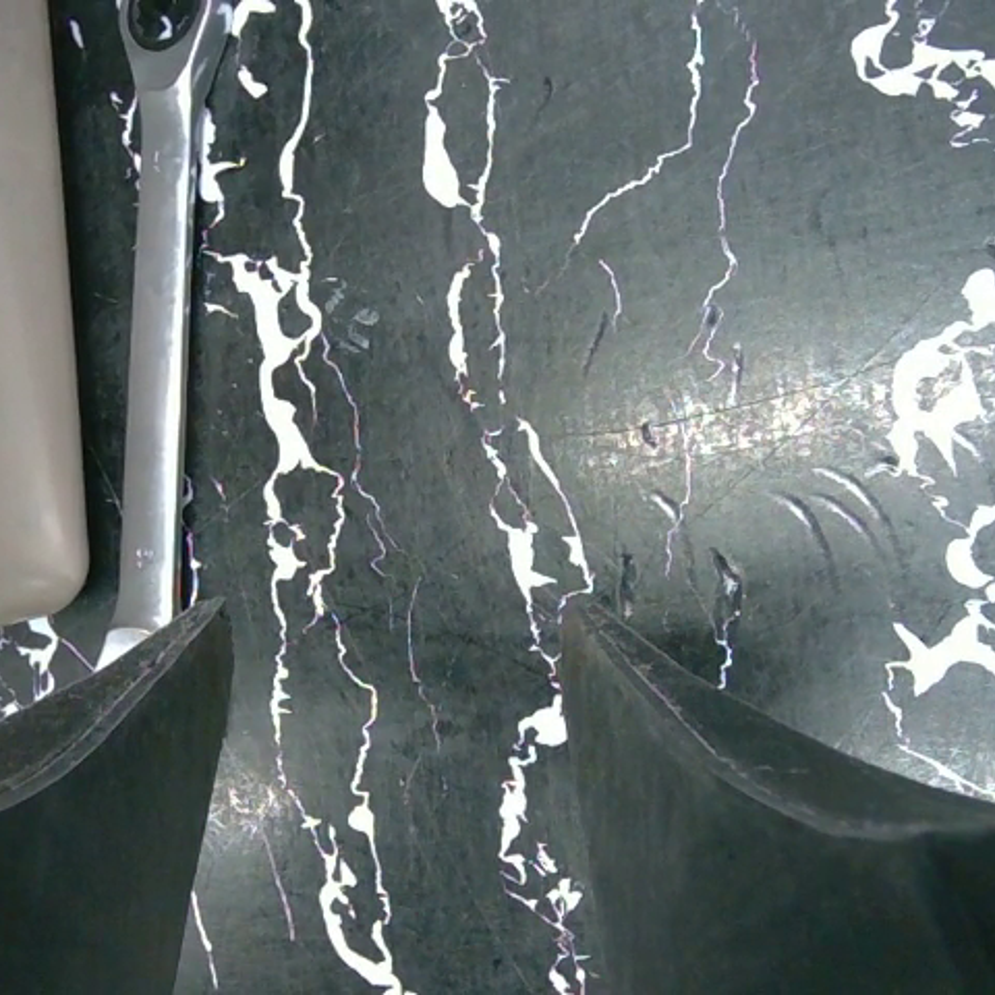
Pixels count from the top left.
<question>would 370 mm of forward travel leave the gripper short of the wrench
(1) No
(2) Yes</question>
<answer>1</answer>
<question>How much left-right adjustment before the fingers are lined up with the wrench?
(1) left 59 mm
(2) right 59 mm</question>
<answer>1</answer>
